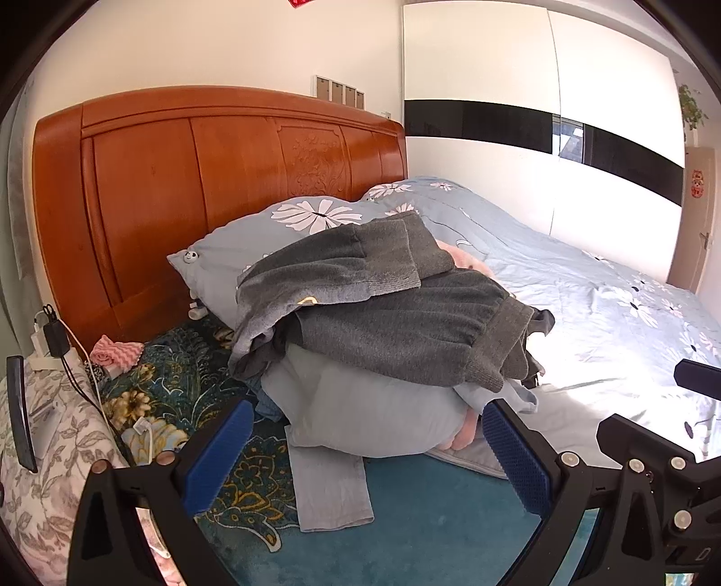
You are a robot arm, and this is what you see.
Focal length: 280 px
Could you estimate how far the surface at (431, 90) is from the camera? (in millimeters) About 1374 millimeters from the camera.
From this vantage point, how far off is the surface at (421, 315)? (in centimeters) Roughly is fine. Approximately 26 centimeters.
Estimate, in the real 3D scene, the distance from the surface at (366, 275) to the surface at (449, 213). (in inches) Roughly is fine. About 34 inches, straight-line.
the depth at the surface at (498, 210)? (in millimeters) 1289 millimeters or so.
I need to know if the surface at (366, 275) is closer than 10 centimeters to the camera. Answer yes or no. No
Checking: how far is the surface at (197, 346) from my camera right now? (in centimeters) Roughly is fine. I'd estimate 51 centimeters.
